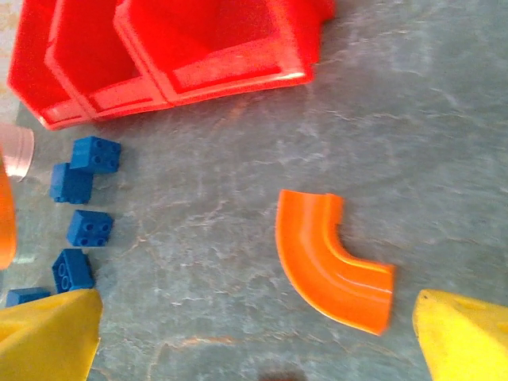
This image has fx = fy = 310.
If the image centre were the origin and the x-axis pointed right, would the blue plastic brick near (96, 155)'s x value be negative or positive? Negative
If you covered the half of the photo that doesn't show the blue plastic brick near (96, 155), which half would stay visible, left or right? Left
